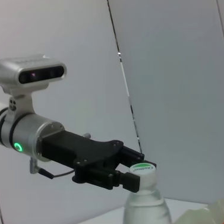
Query: Roughly how far is the point at (27,26) from the point at (171,78) in the actual scene? Answer in a sentence.
Result: The distance from the point at (27,26) to the point at (171,78) is 15.9 inches.
Query: Roughly how far is the point at (96,158) from the point at (74,121) in the actual scene? Answer in a sentence.
Result: The distance from the point at (96,158) to the point at (74,121) is 22.1 inches.
Query: Roughly how far is the point at (163,93) from the point at (73,207) in the actual scene? Answer in a sentence.
Result: The distance from the point at (163,93) to the point at (73,207) is 15.3 inches.
Query: Estimate how far from the lens the point at (27,26) is. Answer in a sentence.
Result: The point at (27,26) has a depth from the camera of 38.5 inches.
Query: Tell me which of the point at (96,158) and the point at (171,78) sits nearer to the lens. Answer in a sentence.
Result: Between the point at (96,158) and the point at (171,78), the one that comes first in depth is the point at (96,158).
Query: Determine whether the point at (73,207) is located at a distance greater than 70 inches from the camera. (yes/no)
Result: no
